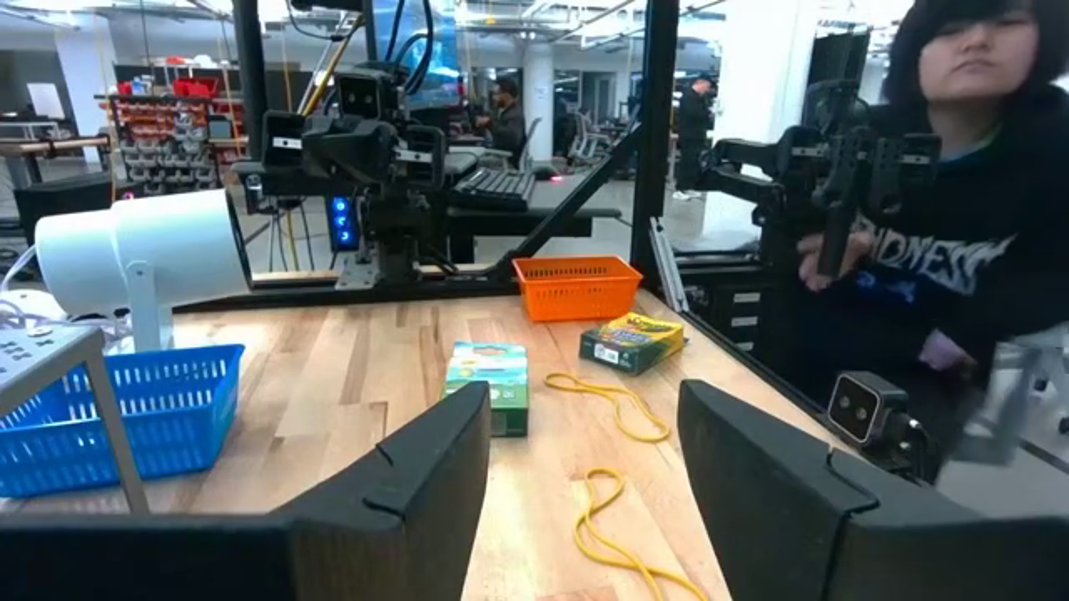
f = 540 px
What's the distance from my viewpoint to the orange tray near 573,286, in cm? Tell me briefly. The orange tray near 573,286 lies at roughly 67.6 centimetres from the camera.
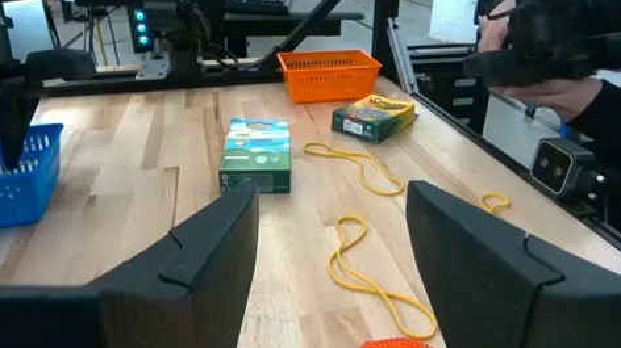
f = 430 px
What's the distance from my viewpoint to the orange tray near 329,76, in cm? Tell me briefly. The orange tray near 329,76 lies at roughly 66.7 centimetres from the camera.
